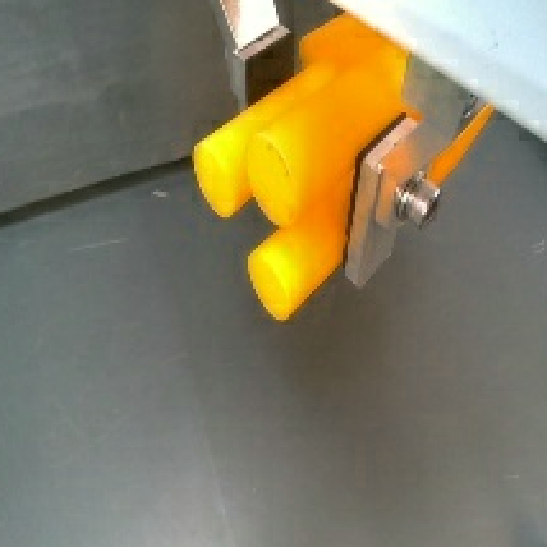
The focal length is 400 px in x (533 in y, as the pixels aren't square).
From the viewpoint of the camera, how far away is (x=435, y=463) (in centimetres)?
16.4

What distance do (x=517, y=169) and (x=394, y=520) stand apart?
18.7 cm

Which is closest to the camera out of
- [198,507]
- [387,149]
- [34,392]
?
[387,149]

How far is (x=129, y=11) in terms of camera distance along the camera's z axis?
0.22 m

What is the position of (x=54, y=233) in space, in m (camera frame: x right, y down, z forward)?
(-0.117, -0.016, 0.217)

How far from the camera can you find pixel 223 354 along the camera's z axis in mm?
187

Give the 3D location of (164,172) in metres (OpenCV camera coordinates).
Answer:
(-0.063, -0.044, 0.237)

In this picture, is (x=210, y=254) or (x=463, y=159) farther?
(x=463, y=159)

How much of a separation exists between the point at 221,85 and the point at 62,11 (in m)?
0.08

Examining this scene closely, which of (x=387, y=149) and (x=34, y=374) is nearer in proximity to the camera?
(x=387, y=149)

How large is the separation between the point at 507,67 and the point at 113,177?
0.21 metres

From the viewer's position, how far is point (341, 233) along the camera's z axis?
13.0 cm

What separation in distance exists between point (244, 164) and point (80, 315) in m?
0.11

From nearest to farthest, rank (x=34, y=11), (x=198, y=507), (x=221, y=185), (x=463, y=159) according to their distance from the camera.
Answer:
(x=221, y=185), (x=198, y=507), (x=34, y=11), (x=463, y=159)

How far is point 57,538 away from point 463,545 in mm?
156

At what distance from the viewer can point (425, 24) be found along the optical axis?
7.0 centimetres

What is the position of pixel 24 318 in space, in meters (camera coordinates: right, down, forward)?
(-0.119, 0.016, 0.194)

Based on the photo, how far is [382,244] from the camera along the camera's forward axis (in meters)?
0.13

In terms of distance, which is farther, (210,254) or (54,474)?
(210,254)

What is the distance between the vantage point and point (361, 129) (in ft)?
0.38

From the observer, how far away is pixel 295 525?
153 millimetres

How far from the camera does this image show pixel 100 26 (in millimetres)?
213

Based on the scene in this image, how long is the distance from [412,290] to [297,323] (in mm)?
62
